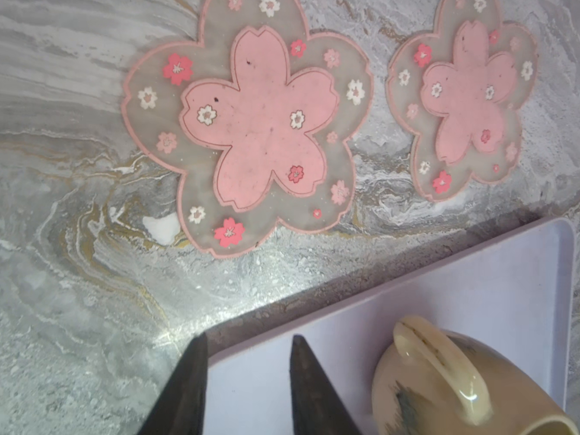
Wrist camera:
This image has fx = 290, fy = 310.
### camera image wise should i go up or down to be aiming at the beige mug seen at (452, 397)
The answer is down.

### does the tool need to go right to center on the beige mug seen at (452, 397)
yes

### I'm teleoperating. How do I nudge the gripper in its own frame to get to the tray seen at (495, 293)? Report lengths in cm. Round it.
It's 23 cm right, 12 cm down and 13 cm forward.

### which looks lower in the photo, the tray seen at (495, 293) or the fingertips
The fingertips are lower in the photo.

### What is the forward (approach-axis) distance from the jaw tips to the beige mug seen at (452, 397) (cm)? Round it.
Looks like 3 cm.

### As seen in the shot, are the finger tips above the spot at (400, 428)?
Yes.

